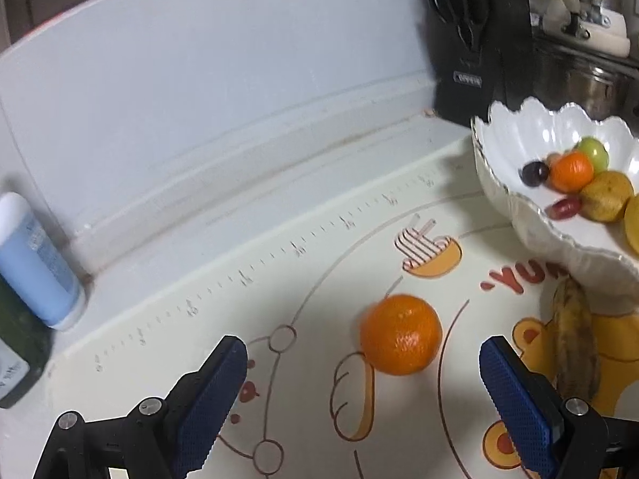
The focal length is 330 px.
Question: Suppose a haze effect is added that grows stronger toward the bottom of the picture; which of the orange at (400, 332) or the green fruit at (591, 146) looks hazier?
Answer: the orange

Question: If we keep only the pixel columns to the right of the orange at (400, 332)'s center, is the banana's center kept?
Answer: yes

Question: For someone facing the lens head-on, which arm, left or right, could reach the banana without crossing their body?
Answer: left

Question: If this photo were turned upside down, which would then appear higher in it: the orange at (400, 332) or the green fruit at (591, 146)?
Answer: the orange

Question: Sorting objects by depth in ascending order, with depth measured from the camera, which comes first, the orange at (400, 332) or the green fruit at (591, 146)?
Answer: the orange

Question: Which side should I shove the green fruit at (591, 146) from, right or left, so it slides out of the frame across the more distant side edge?
Answer: right

